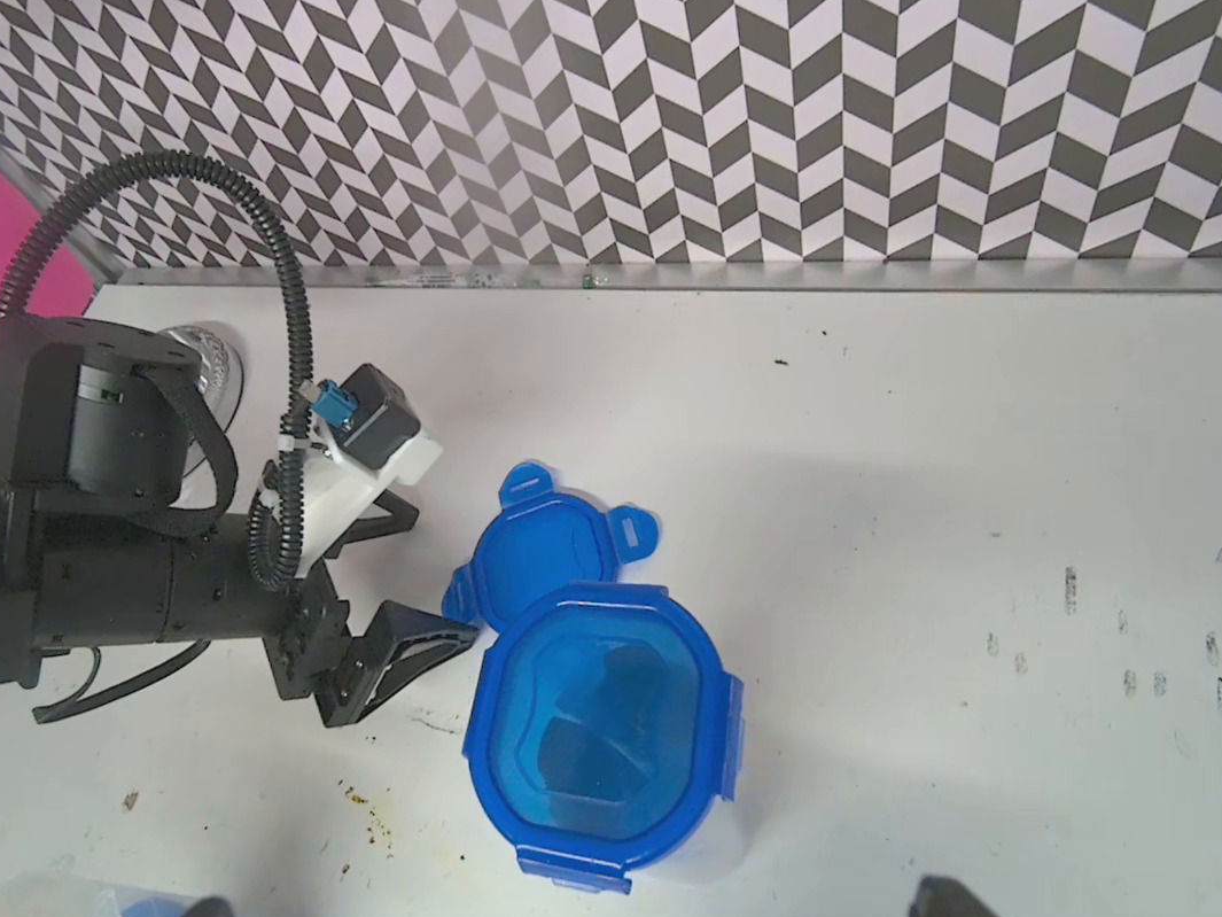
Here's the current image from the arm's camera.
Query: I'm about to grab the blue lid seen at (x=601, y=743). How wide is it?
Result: Around 84 millimeters.
